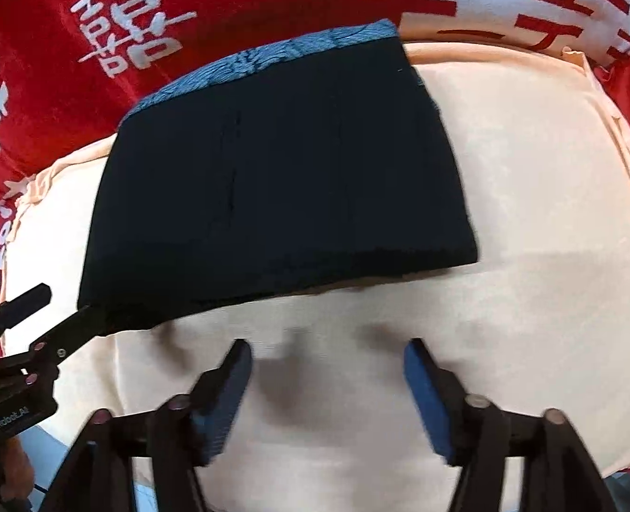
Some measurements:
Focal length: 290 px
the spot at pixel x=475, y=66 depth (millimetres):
214
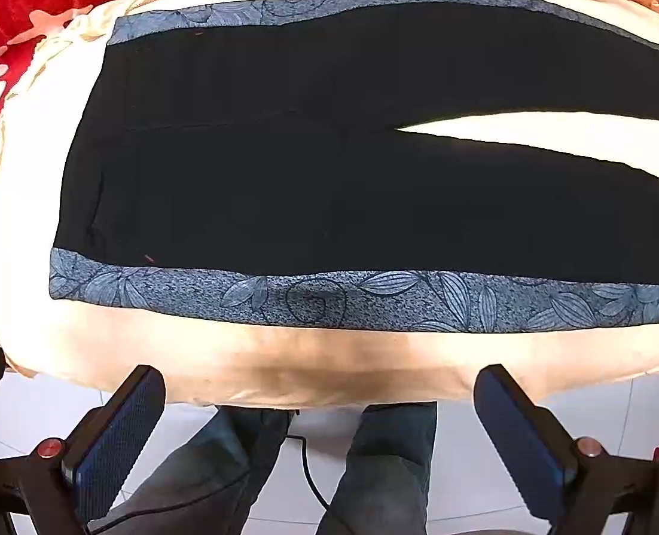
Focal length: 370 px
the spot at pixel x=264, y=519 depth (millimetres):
927
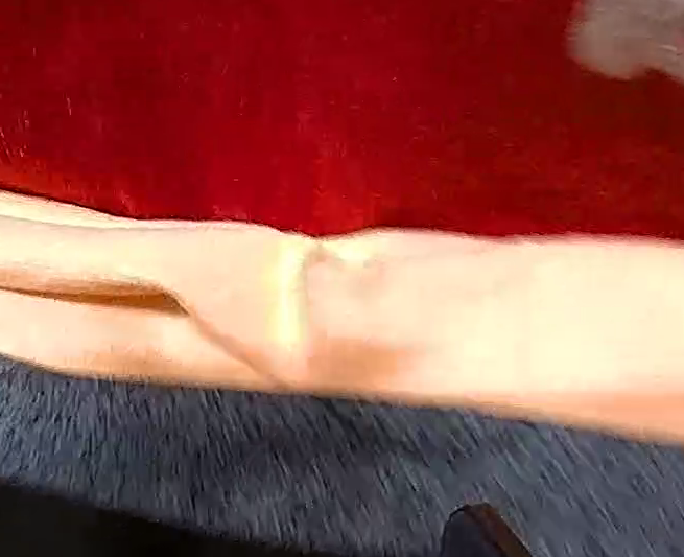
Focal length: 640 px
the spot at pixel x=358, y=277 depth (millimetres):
213
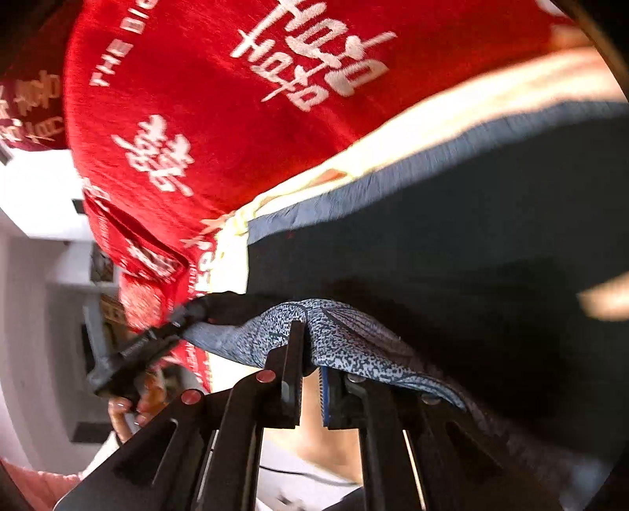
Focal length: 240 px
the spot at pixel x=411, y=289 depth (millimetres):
227
